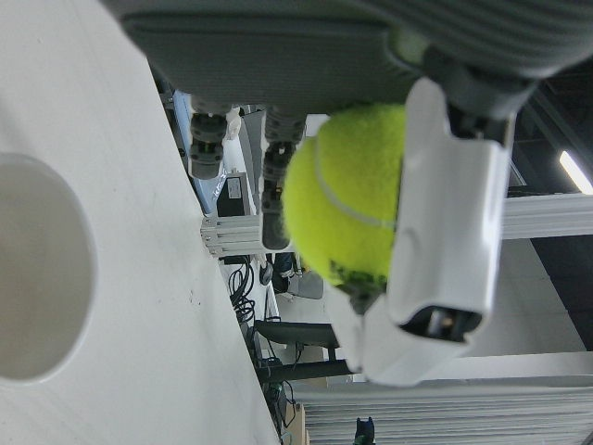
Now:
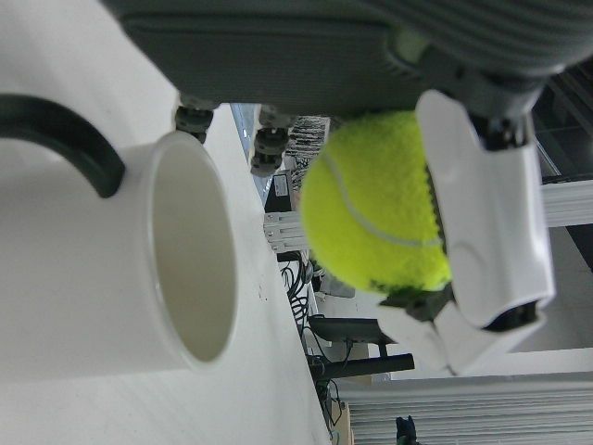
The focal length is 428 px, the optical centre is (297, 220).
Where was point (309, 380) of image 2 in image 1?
[255, 383]
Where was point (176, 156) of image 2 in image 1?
[15, 174]
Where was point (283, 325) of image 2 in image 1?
[222, 330]
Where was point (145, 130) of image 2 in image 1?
[44, 136]
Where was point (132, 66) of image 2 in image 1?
[32, 72]
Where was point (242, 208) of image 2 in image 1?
[173, 212]
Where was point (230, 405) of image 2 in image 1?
[142, 411]
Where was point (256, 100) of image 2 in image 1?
on the gripper
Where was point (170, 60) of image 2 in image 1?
on the gripper
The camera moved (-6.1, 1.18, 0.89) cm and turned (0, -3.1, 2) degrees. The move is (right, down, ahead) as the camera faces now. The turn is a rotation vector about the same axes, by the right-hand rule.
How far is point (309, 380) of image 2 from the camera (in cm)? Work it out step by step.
Same point in image 1: (255, 383)
Lens distortion: small
With the camera's turn undone = (255, 383) rotated by (0, 3.1, -2) degrees = (284, 383)
Parallax in x = 284 - 309 = -25 px
Pixels from centre = 284 - 297 = -13 px
Depth = (focal length * move right - pixels from centre * move ahead) / parallax = (428 * (-6.1) - (-13) * 0.89) / (-25) = (-2610.8 - (-11.57)) / (-25) = -2599.23 / (-25) = 104.0 cm
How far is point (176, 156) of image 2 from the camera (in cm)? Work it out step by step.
Same point in image 1: (15, 174)
Lens distortion: small
With the camera's turn undone = (15, 174) rotated by (0, 3.1, -2) degrees = (46, 185)
Parallax in x = 46 - 176 = -130 px
Pixels from centre = 46 - 297 = -251 px
Depth = (focal length * move right - pixels from centre * move ahead) / parallax = (428 * (-6.1) - (-251) * 0.89) / (-130) = (-2610.8 - (-223.39)) / (-130) = -2387.41 / (-130) = 18.4 cm
